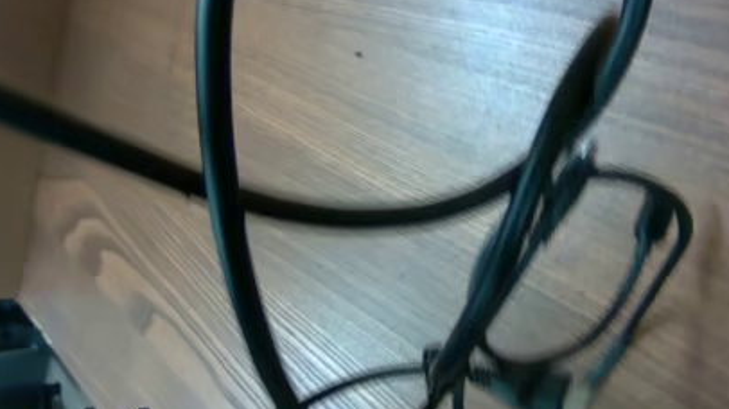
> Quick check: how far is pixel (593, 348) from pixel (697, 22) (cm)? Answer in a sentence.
The distance of pixel (593, 348) from pixel (697, 22) is about 17.9 cm.
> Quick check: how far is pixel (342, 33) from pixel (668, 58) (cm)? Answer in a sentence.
The distance of pixel (342, 33) from pixel (668, 58) is about 23.6 cm.
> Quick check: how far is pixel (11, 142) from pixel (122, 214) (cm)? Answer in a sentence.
The distance of pixel (11, 142) from pixel (122, 214) is about 23.3 cm.
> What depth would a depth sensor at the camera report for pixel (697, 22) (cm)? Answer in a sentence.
The camera depth at pixel (697, 22) is 28.9 cm.
